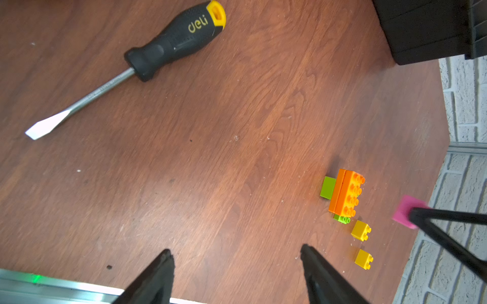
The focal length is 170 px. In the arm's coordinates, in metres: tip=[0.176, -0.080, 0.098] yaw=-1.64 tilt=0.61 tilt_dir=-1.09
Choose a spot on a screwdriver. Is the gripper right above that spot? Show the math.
Screwdriver: at (196, 25)
Going straight down, the gripper lands at: (193, 193)
Gap right in the image ≈ 0.003 m
Gap up in the image ≈ 0.139 m
Image right, in the arm's axes = (cos(yaw), sin(yaw)) = (cos(-1.64), sin(-1.64)) = (-0.069, -0.998)
Image up, in the arm's axes = (-sin(yaw), cos(yaw)) = (0.998, -0.069)
Move = gap right × image right + gap up × image up = 0.003 × (-0.069, -0.998) + 0.139 × (0.998, -0.069) = (0.139, -0.013) m
Target = tip + move = (0.176, -0.080) + (0.139, -0.013) = (0.315, -0.093) m
Distance to move = √(0.139² + (-0.013)²) = 0.140 m
Lined up (within 0.02 m)? 0.140 ≥ 0.02, so no
